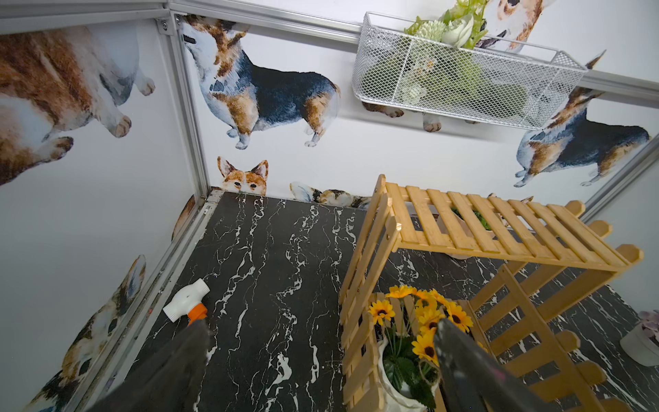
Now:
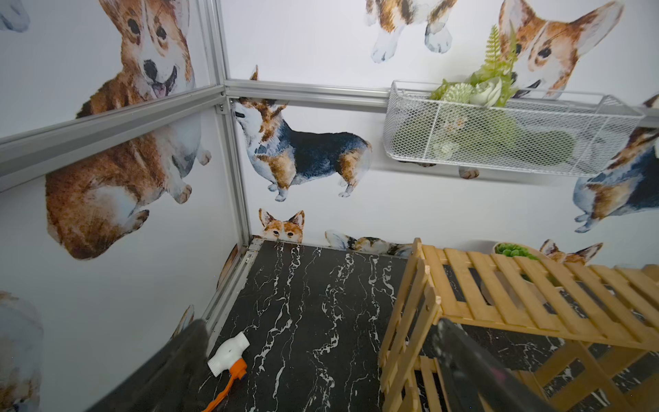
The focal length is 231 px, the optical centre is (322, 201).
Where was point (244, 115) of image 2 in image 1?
[195, 41]
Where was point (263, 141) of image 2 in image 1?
[219, 76]
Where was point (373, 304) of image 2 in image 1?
[336, 251]
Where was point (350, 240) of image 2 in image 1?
[315, 193]
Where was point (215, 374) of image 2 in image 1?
[172, 319]
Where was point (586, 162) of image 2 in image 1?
[532, 117]
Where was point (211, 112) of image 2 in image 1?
[151, 28]
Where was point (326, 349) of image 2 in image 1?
[290, 292]
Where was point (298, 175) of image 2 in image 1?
[260, 120]
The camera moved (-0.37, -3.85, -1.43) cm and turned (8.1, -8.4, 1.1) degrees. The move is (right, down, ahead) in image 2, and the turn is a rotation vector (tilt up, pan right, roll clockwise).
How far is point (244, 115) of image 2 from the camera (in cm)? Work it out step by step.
In image 1: (195, 41)
Lens distortion: small, but non-square pixels can throw off triangulation
Estimated depth: about 56.6 cm
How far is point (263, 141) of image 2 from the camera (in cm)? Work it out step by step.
In image 1: (219, 76)
Lens distortion: small, but non-square pixels can throw off triangulation
Estimated depth: about 59.4 cm
